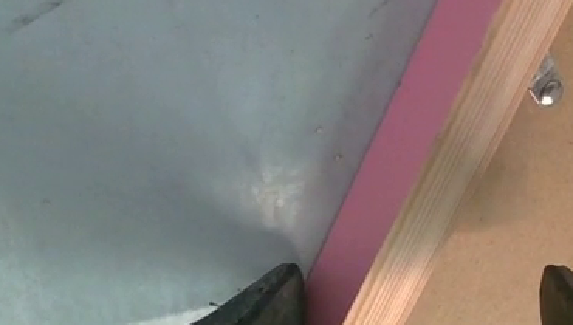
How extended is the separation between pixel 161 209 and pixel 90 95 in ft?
0.087

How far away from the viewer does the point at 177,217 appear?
0.140m

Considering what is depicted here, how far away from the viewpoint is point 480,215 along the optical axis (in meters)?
0.158

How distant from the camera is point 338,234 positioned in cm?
14.9

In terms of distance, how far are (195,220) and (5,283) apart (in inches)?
1.41

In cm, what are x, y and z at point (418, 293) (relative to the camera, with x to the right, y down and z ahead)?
(3.0, 3.0, 14.8)

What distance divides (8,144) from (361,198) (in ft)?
0.218

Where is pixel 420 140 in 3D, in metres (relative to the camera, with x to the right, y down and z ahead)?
(0.027, -0.005, 0.133)

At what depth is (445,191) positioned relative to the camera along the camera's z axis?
137 millimetres

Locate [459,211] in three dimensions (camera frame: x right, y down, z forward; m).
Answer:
(0.038, 0.011, 0.141)

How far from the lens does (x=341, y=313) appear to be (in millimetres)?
144

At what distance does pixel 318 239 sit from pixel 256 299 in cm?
3.4

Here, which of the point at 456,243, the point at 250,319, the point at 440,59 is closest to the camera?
the point at 250,319

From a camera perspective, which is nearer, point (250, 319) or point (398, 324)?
point (250, 319)

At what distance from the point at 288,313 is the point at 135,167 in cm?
4.2

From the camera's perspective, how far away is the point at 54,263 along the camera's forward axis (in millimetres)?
136

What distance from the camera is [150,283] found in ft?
0.474

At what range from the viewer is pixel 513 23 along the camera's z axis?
125 millimetres

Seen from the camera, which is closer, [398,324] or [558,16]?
[558,16]

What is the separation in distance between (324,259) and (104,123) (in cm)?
5.5

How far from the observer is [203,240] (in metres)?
0.144

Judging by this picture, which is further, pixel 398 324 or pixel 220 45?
pixel 398 324

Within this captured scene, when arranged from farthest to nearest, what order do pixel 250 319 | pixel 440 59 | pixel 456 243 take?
pixel 456 243 → pixel 440 59 → pixel 250 319
